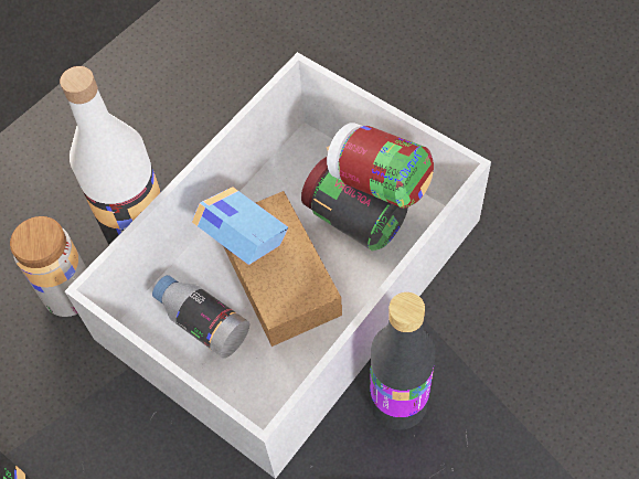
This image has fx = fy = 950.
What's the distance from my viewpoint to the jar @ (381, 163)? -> 97.6 centimeters.
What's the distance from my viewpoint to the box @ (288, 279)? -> 102.4 centimeters.
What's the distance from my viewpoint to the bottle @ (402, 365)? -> 85.4 centimeters.
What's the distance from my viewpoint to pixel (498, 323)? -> 104.3 centimeters.
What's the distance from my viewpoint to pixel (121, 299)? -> 103.9 centimeters.
